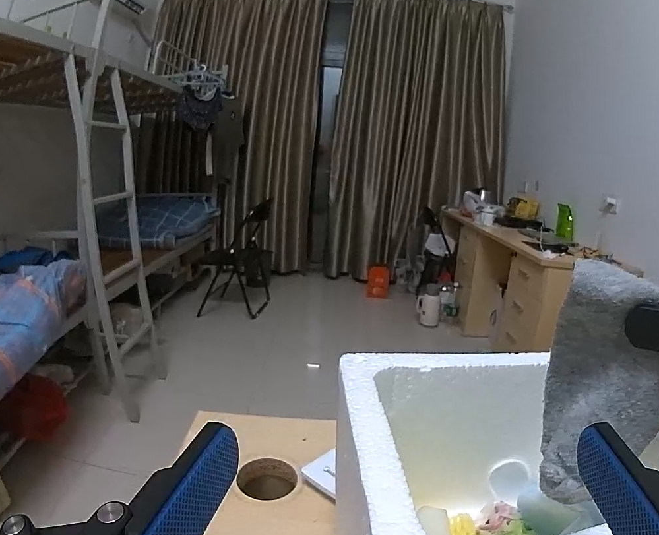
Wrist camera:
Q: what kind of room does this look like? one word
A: dormitory
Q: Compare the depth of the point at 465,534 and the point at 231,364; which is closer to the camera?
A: It's the point at 465,534.
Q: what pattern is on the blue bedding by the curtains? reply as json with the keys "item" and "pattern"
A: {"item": "blue bedding", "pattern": "plaid"}
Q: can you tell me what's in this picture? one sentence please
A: a gripper is over a white foam box with some colorful items inside, in a room with metal bunk beds on the left, long closed curtains at the back and a wooden desk along the right wall.
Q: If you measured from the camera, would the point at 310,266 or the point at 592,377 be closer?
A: The point at 592,377 sits closer.
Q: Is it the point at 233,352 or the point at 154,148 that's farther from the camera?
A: It would be the point at 154,148.
